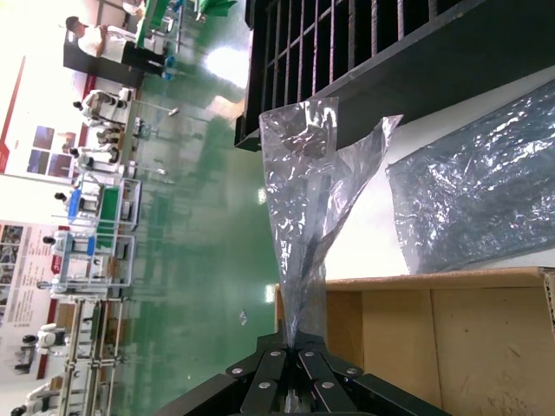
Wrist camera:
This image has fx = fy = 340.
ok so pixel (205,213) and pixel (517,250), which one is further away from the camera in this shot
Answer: pixel (205,213)
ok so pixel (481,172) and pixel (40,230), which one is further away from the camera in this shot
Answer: pixel (40,230)
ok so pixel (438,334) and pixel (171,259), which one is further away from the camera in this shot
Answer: pixel (171,259)
